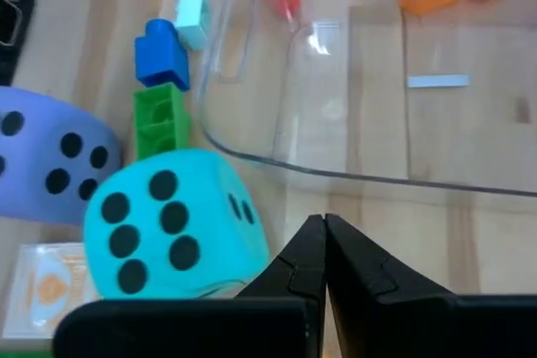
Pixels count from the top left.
From the green brick at 162,120, which vertical direction in the image leads to the teal die at 166,234? Say up or down.
down

Up or down: where is the purple die at 37,150 in the image relative to the teal die at 166,234?
up

Does a 0.07 m forward stroke of the gripper carry the fingertips past the teal die at 166,234?
yes

